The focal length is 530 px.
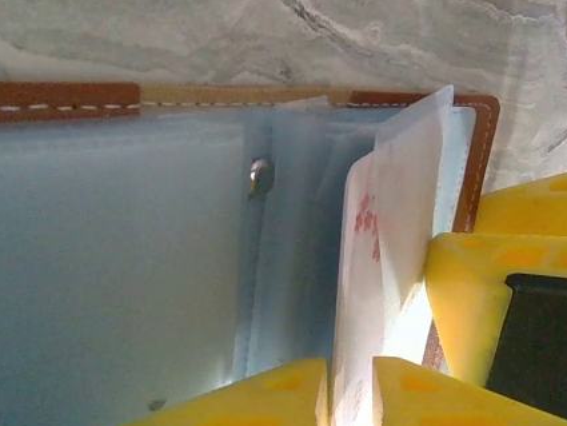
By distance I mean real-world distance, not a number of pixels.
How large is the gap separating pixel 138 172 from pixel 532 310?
73 millimetres

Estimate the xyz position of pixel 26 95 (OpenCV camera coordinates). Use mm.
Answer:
(-32, -15, 68)

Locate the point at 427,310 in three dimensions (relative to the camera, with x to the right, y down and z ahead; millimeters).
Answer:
(38, 25, 135)

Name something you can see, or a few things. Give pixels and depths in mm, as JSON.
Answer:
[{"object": "whitish credit card", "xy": [396, 202], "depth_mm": 104}]

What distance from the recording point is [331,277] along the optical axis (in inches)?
4.15

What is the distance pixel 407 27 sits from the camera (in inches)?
4.25

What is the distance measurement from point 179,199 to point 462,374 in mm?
73

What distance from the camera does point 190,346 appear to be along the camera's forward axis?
9.6 centimetres

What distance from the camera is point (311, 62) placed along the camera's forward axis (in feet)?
0.313

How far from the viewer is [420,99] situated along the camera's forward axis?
0.118 m

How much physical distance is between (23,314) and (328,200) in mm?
52

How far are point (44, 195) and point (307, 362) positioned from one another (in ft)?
0.152

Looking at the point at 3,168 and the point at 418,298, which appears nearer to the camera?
the point at 3,168

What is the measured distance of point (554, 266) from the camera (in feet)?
0.327

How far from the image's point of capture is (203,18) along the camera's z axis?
0.079 meters

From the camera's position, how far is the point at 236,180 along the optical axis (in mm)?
90

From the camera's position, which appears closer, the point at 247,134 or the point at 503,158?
the point at 247,134

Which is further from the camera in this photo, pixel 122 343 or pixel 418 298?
pixel 418 298
